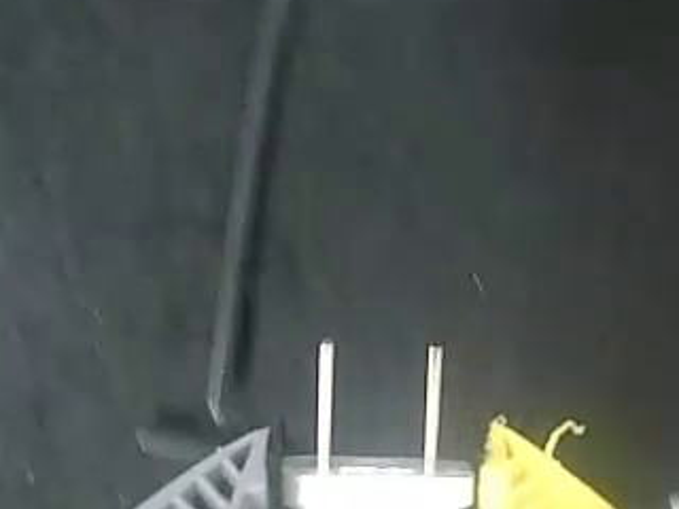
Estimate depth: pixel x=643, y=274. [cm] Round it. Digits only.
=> 21
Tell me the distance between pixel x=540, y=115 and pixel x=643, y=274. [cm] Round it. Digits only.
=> 4
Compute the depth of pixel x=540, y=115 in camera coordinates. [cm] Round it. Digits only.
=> 20
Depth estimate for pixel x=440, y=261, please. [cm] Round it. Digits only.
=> 21
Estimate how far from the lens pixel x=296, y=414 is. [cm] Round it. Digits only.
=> 22
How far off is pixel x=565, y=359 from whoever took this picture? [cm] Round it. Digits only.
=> 22
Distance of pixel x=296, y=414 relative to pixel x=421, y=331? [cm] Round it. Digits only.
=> 4
